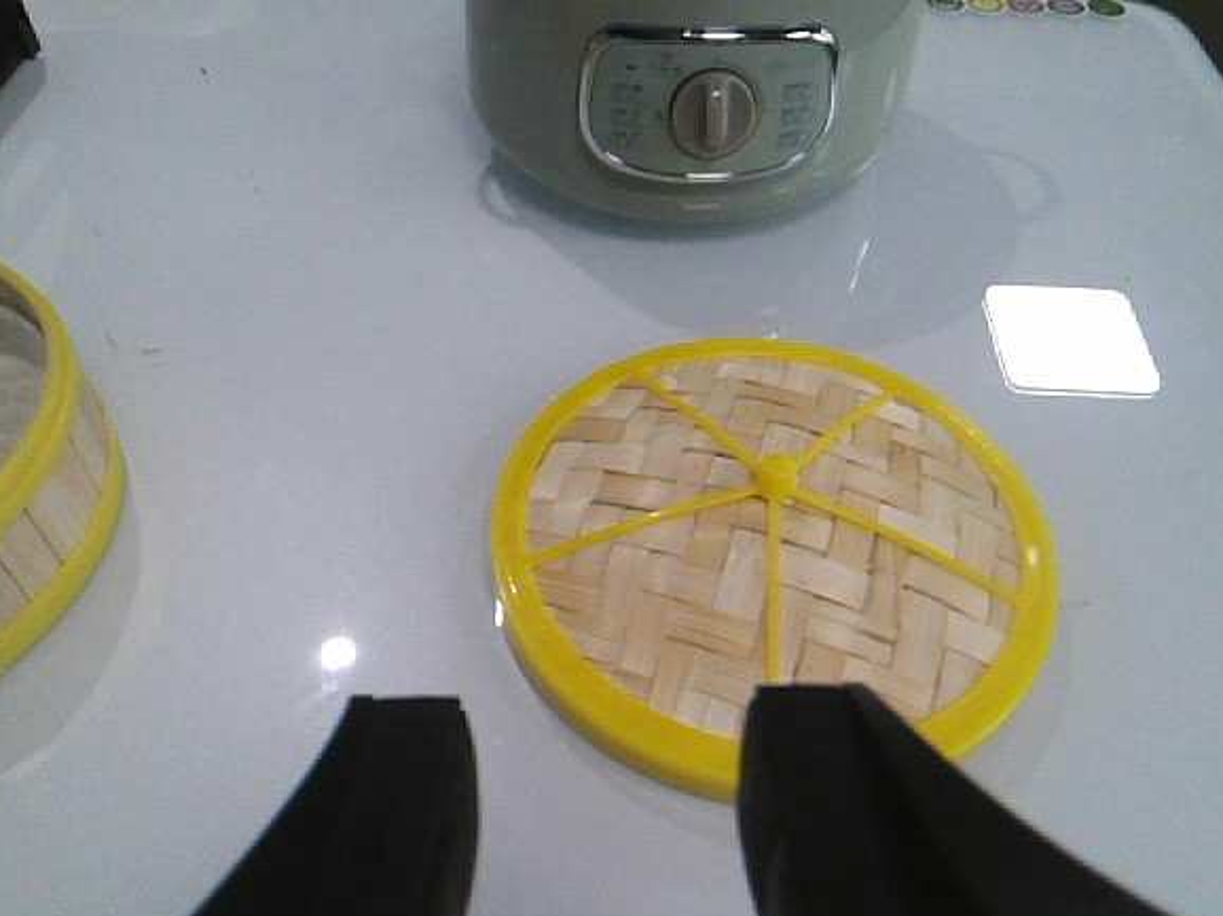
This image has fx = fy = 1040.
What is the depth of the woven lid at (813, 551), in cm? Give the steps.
Real size ≈ 21.5 cm
Edges: (506, 607), (1039, 510)
Apparent size = √((1039 − 506)² + (607 − 510)²) = 542 px
Distance = focal length × real size ÷ apparent size = 1040 × 21.5 ÷ 542 = 41.3 cm
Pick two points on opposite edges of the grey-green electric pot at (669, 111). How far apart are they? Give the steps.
Real size ≈ 21.8 cm
Edges: (479, 111), (896, 111)
Apparent size = 896 − 479 = 417 px
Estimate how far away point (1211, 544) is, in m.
0.43
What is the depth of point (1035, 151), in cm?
61.6
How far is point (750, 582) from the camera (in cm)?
37.4
